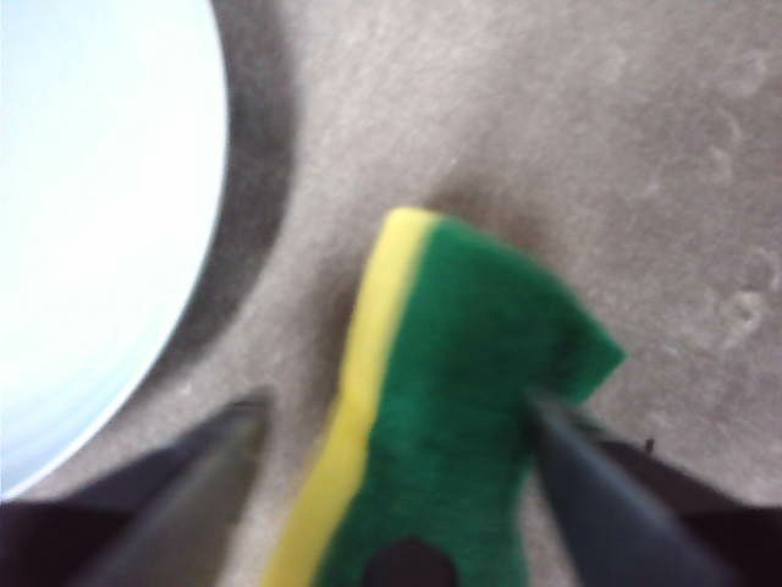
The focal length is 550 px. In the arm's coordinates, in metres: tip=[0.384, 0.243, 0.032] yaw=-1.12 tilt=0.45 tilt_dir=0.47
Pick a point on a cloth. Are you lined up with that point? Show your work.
Cloth: pixel (458, 428)
Spot straight below the gripper: (400, 398)
Gap right in the image ≈ 0.014 m
Gap up in the image ≈ -0.007 m
Image right, in the arm's axes = (cos(yaw), sin(yaw)) = (cos(-1.12), sin(-1.12)) = (0.436, -0.900)
Image up, in the arm's axes = (-sin(yaw), cos(yaw)) = (0.900, 0.436)
Move = gap right * image right + gap up * image up = 0.014 * (0.436, -0.900) + (-0.007) * (0.900, 0.436) = (0.000, -0.016) m
New position = tip + move = (0.384, 0.243) + (0.000, -0.016) = (0.384, 0.227) m
Length of the move = sqrt(0.000^2 + (-0.016)^2) = 0.016 m
Lined up (within 0.02 m)? 0.016 < 0.02, so yes
